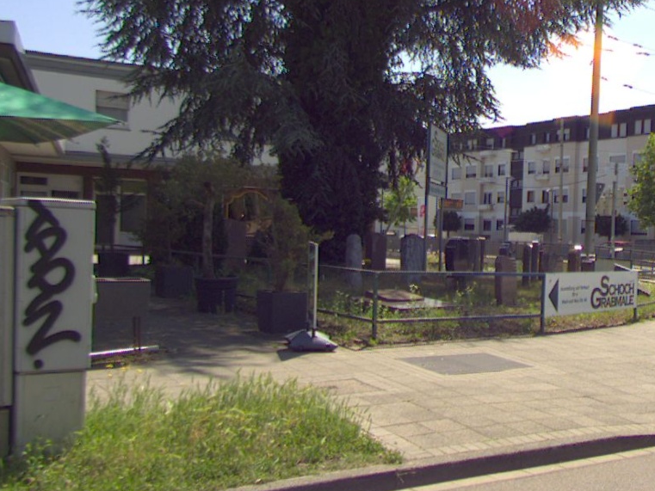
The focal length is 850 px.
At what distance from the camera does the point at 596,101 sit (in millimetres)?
26800

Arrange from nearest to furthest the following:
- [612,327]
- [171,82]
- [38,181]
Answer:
1. [612,327]
2. [171,82]
3. [38,181]

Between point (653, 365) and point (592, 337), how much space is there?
1.95m

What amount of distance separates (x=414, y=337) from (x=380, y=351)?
80 centimetres

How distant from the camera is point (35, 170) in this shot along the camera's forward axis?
111 feet

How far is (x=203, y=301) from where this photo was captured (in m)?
12.6

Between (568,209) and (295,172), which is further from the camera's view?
(568,209)

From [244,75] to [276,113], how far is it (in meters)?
0.94

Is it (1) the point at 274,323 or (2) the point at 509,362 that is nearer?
(2) the point at 509,362

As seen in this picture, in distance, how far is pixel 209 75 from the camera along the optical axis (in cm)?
1866

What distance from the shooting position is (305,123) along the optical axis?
19061mm

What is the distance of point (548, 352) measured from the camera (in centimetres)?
977

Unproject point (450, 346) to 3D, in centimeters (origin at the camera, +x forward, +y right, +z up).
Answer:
(992, 146, -115)

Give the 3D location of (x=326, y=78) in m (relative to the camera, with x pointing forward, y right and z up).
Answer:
(19.28, 0.05, 3.56)

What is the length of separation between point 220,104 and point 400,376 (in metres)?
11.3

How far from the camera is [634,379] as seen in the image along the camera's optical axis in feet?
28.1

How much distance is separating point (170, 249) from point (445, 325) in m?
5.67

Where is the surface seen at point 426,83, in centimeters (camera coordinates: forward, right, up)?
(2072, 245, 378)

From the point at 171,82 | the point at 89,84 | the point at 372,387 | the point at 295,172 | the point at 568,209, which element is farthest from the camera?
the point at 568,209

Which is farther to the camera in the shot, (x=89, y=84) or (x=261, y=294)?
(x=89, y=84)

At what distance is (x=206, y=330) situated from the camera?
10.8 m

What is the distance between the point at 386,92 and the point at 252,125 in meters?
3.37

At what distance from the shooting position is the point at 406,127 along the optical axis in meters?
20.1
